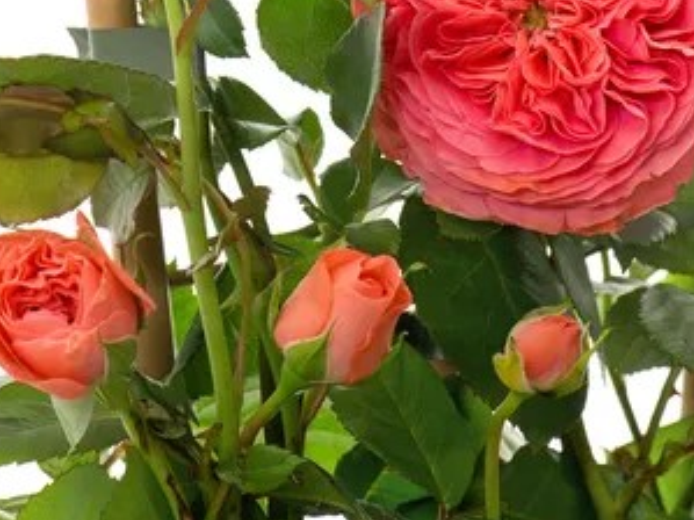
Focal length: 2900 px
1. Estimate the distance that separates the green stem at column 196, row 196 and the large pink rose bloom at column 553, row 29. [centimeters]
8.7 centimetres.
